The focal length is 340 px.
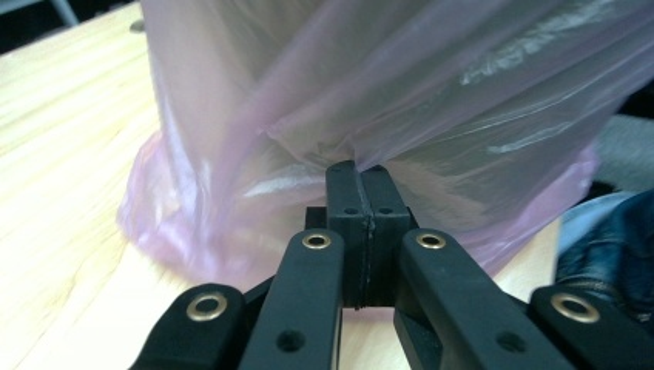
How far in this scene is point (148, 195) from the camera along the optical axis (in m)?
0.239

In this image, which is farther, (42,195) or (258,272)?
(42,195)

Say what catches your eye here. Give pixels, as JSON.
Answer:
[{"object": "bag", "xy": [255, 116]}]

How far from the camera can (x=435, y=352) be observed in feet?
0.223

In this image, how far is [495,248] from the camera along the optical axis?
183 mm

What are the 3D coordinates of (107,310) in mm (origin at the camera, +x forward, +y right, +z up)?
(188, -124, -72)

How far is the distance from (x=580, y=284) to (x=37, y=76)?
21.25 inches

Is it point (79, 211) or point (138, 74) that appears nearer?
point (79, 211)

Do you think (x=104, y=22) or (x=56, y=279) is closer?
(x=56, y=279)

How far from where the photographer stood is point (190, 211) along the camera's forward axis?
0.213 meters

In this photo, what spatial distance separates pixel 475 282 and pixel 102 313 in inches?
8.14

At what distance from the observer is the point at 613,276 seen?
0.736 ft

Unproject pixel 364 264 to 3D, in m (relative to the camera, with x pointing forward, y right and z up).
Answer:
(0.088, 0.010, -0.021)

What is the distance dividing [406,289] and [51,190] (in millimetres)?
284

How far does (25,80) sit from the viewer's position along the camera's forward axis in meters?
0.356

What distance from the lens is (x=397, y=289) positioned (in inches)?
3.34

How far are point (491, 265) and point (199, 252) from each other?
0.174 meters

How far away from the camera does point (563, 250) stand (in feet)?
0.833
